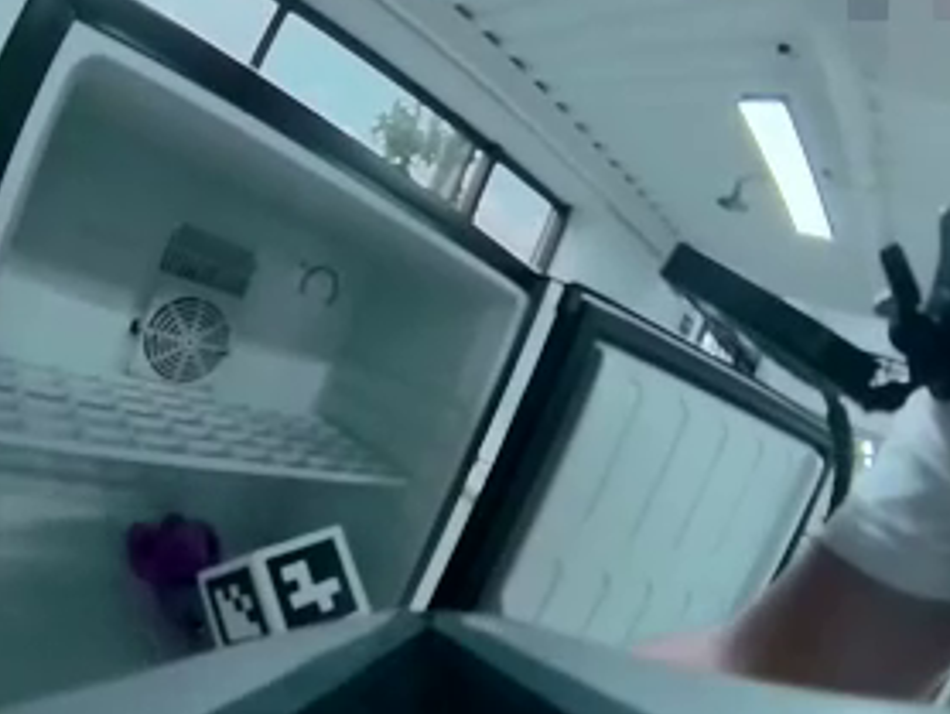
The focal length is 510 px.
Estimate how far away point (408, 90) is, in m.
2.75
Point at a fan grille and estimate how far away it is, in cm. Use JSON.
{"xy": [189, 333], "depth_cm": 43.4}
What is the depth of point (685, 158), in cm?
282.2
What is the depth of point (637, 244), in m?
3.90
